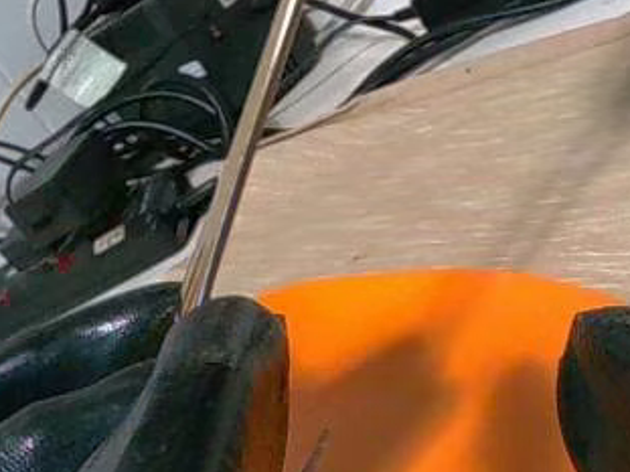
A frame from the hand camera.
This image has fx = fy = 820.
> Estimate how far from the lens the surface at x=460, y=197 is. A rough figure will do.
approximately 30 cm
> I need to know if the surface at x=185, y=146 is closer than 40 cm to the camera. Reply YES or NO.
NO
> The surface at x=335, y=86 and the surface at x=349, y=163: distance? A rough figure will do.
approximately 14 cm
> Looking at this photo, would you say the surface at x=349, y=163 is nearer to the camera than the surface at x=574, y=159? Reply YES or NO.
NO
